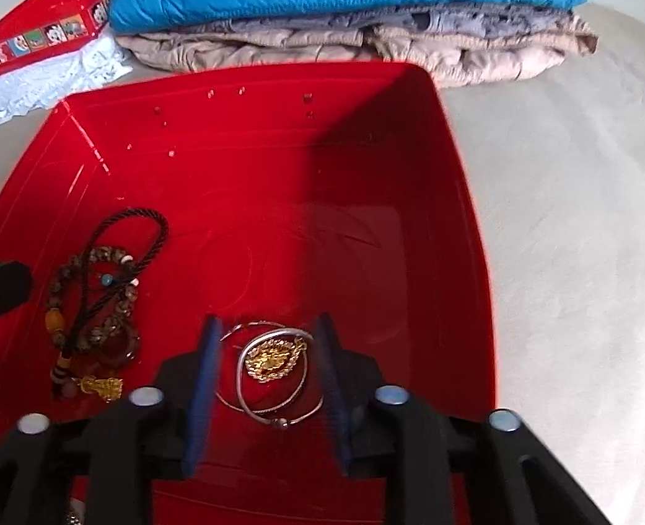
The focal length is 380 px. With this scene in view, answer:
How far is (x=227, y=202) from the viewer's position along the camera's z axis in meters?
0.237

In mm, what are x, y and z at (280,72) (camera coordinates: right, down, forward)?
(-22, -112, 205)

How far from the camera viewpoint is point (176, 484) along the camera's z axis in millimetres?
155

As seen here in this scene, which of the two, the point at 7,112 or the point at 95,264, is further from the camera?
the point at 7,112

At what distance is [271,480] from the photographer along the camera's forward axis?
0.158 m

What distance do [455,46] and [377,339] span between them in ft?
0.828

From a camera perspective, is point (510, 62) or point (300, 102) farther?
point (510, 62)

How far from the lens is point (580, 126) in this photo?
0.259 metres

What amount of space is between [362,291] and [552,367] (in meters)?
0.117

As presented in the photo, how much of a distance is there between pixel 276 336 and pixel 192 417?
112mm

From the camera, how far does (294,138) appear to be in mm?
250

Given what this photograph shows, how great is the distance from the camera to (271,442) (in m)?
0.167

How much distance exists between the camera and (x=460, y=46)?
10.90 inches

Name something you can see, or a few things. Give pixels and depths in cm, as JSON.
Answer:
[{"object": "small red box", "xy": [51, 21], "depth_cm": 30.2}, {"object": "gold pendant", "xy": [274, 362], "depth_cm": 18.1}, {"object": "red plastic tray", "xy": [466, 275], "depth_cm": 14.7}]

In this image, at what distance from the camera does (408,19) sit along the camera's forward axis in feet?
0.898

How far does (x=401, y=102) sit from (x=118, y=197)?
0.205 meters

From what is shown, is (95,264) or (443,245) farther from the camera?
(95,264)

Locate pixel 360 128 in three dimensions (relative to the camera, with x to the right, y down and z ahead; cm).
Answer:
(2.7, -8.7, 24.1)
